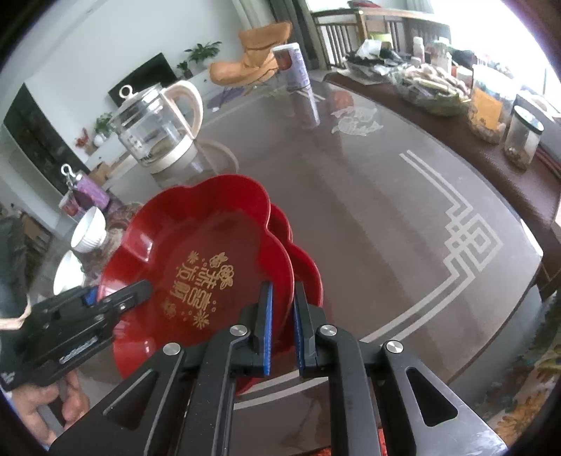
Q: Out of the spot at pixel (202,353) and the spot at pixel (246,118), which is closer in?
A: The spot at pixel (202,353)
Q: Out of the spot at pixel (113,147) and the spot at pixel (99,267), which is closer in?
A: The spot at pixel (99,267)
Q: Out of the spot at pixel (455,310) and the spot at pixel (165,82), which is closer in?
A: The spot at pixel (455,310)
